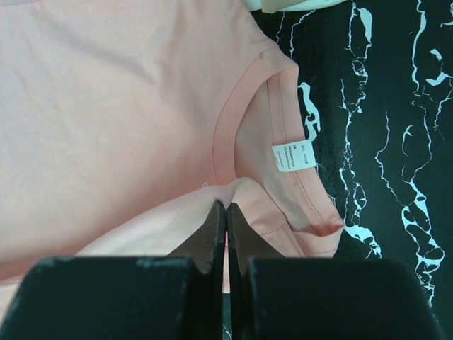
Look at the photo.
Tell me if the white tag located at x=294, y=156 is wider than 20 millimeters. Reply YES or NO. -> YES
Tell me the distance between the camera and the white tag located at x=294, y=156. Give it in millimetres. -> Somewhere near 247 millimeters.
camera to the pink fabric located at x=146, y=109 distance pls
Give it in millimetres. -> The depth is 258 millimeters.
